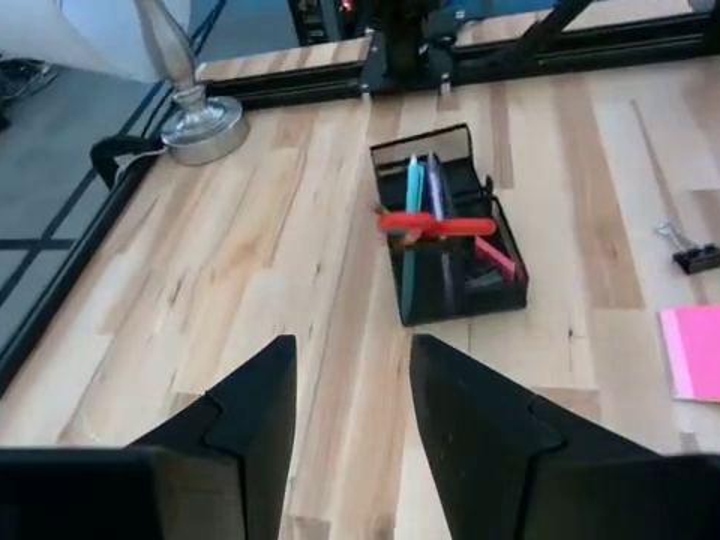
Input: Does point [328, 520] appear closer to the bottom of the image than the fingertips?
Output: Yep
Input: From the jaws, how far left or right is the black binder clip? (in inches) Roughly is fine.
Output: 12 inches to the right
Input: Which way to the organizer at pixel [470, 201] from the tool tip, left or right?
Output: Right
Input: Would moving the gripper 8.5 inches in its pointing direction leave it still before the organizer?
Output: Yep
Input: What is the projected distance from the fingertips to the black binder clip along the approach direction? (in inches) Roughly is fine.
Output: 11 inches
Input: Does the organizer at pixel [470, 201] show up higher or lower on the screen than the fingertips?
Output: Higher
